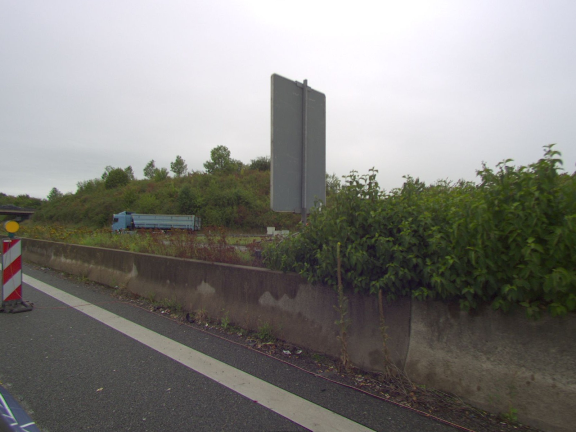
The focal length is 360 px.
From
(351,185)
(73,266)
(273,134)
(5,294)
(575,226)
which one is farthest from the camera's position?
(73,266)

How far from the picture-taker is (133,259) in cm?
737

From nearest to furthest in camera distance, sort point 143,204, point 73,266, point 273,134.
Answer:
point 273,134 → point 73,266 → point 143,204

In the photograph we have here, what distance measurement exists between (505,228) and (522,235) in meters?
0.25

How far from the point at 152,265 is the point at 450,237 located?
5.57 metres

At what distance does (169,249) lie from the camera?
7.96m

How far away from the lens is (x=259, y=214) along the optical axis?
66509 mm

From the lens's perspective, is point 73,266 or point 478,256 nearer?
point 478,256

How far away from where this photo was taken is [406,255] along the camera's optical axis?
329cm

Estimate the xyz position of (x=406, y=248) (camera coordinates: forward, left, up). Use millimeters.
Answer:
(3373, -1110, -292)

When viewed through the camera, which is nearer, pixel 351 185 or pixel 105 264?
pixel 351 185

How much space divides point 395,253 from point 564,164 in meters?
1.43

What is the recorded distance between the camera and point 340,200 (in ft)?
13.5

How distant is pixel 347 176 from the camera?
12.7 feet

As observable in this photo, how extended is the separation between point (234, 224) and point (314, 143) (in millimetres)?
59729

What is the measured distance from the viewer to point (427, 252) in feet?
10.6

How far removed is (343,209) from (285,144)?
1689mm

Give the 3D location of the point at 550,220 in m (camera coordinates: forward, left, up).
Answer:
(2.63, -1.90, -0.03)

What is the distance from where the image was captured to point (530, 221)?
9.00 ft

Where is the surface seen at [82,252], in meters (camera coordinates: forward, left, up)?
(9.59, 5.54, -0.95)

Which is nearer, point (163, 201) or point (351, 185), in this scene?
point (351, 185)

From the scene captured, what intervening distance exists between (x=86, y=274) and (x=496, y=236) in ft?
29.4

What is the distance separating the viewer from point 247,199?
222ft
